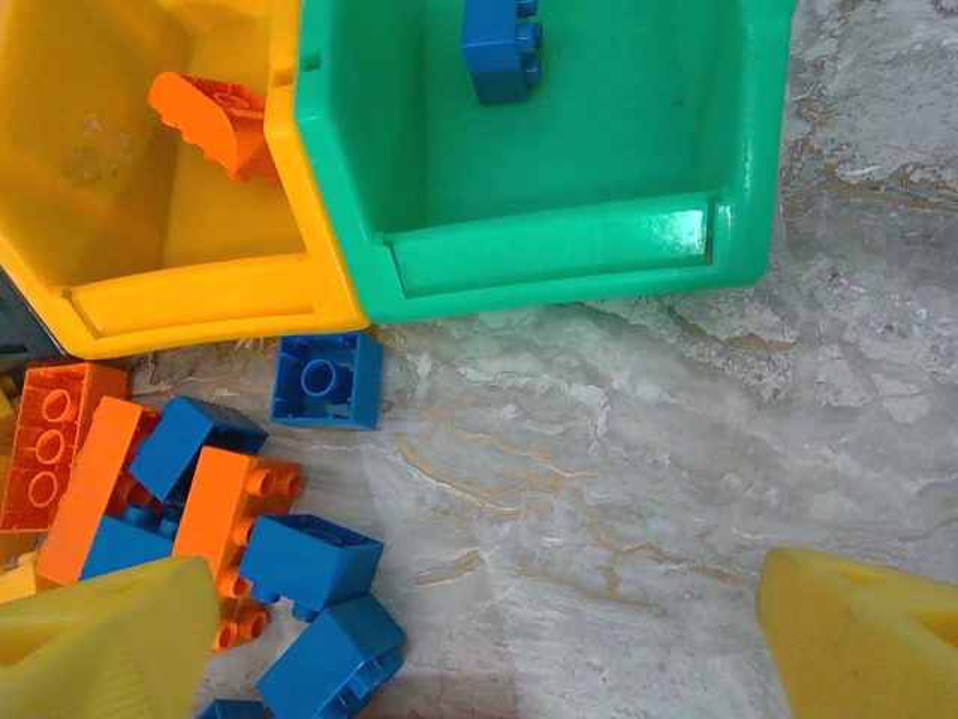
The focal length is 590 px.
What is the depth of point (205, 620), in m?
0.09
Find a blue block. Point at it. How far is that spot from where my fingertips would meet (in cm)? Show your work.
Where the fingertips would meet: pixel (487, 581), depth ≈ 9.3 cm
Blue block: pixel (327, 385), depth ≈ 21.0 cm
Forward = object depth − fingertip depth = 21.0 − 9.3 = 11.7 cm
Right of the fingertips ≈ -5.6 cm
Down from the fingertips ≈ -2.6 cm
Total distance = √(forward² + right² + down²) = √(11.7² + (-5.6)² + (-2.6)²) = 13.2 cm
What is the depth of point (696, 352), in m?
0.19
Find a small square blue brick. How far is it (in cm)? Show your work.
Location: (307, 560)
Edges: (248, 543), (367, 591)
Size in the image = √((367 − 248)² + (591 − 543)²) = 128 px
Physical size ≈ 4.1 cm
Depth = focal length × physical size ÷ size in the image = 590 × 4.1 ÷ 128 = 18.9 cm
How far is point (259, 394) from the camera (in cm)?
22.9
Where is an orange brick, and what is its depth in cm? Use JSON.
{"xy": [101, 487], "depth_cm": 19.9}
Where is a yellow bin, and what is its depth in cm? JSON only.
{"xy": [138, 250], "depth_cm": 24.0}
